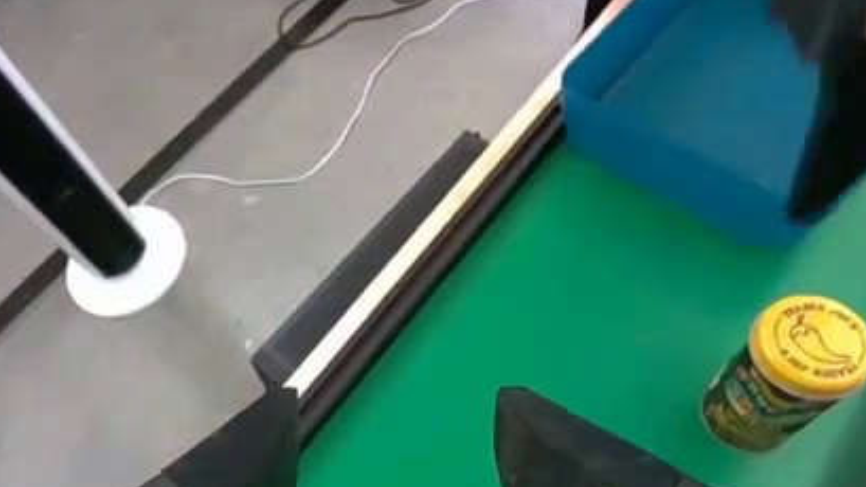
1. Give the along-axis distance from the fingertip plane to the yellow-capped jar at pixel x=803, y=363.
Approximately 18.4 cm
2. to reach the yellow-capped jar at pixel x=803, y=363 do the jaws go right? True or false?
True
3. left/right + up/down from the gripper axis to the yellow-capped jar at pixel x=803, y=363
Right 20.2 cm, down 7.9 cm
